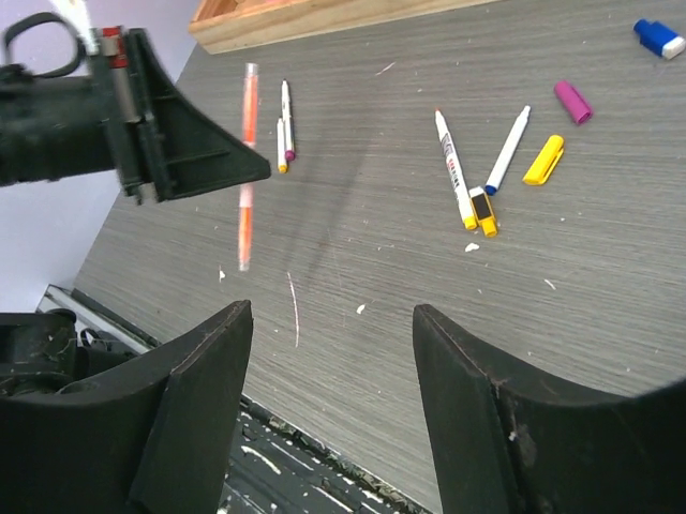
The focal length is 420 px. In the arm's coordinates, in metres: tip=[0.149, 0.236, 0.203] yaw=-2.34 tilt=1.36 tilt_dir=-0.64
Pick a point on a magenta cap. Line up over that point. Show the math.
Magenta cap: pixel (577, 106)
Spot straight below the gripper: (478, 387)
Error right in the image: about 0.109 m
Error up in the image: about 0.198 m
Image right, in the arm's axes = (cos(yaw), sin(yaw)) = (cos(-2.34), sin(-2.34)) = (-0.696, -0.718)
Image up, in the arm's axes = (-sin(yaw), cos(yaw)) = (0.718, -0.696)
Move = error right * image right + error up * image up = 0.109 * (-0.696, -0.718) + 0.198 * (0.718, -0.696) = (0.066, -0.216) m
Target = tip + move = (0.149, 0.236) + (0.066, -0.216) = (0.215, 0.020) m
Length of the move = sqrt(0.066^2 + (-0.216)^2) = 0.226 m
Already lined up (within 0.02 m)? 0.226 >= 0.02, so no
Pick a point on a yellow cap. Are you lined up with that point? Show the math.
Yellow cap: pixel (543, 165)
Spot straight below the gripper: (478, 387)
Error right in the image: about 0.076 m
Error up in the image: about 0.156 m
Image right, in the arm's axes = (cos(yaw), sin(yaw)) = (cos(-2.34), sin(-2.34)) = (-0.696, -0.718)
Image up, in the arm's axes = (-sin(yaw), cos(yaw)) = (0.718, -0.696)
Move = error right * image right + error up * image up = 0.076 * (-0.696, -0.718) + 0.156 * (0.718, -0.696) = (0.059, -0.163) m
Target = tip + move = (0.149, 0.236) + (0.059, -0.163) = (0.208, 0.073) m
Length of the move = sqrt(0.059^2 + (-0.163)^2) = 0.173 m
Lined up (within 0.02 m)? 0.173 >= 0.02, so no
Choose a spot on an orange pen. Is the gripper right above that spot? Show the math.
Orange pen: pixel (243, 202)
Spot straight below the gripper: (478, 387)
Error right in the image: about -0.130 m
Error up in the image: about 0.136 m
Image right, in the arm's axes = (cos(yaw), sin(yaw)) = (cos(-2.34), sin(-2.34)) = (-0.696, -0.718)
Image up, in the arm's axes = (-sin(yaw), cos(yaw)) = (0.718, -0.696)
Move = error right * image right + error up * image up = -0.130 * (-0.696, -0.718) + 0.136 * (0.718, -0.696) = (0.188, -0.001) m
Target = tip + move = (0.149, 0.236) + (0.188, -0.001) = (0.337, 0.235) m
Length of the move = sqrt(0.188^2 + (-0.001)^2) = 0.188 m
Lined up (within 0.02 m)? 0.188 >= 0.02, so no
